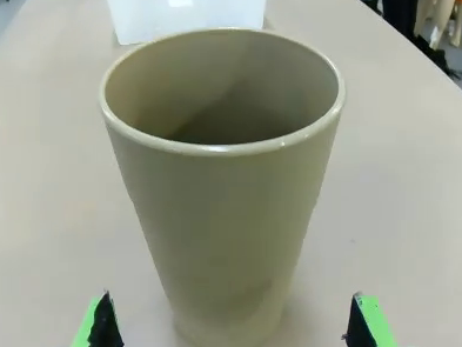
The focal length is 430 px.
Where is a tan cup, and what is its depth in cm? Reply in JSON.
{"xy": [221, 117], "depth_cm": 20.6}
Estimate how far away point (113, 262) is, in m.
0.281
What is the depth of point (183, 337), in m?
0.241
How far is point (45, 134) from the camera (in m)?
0.390
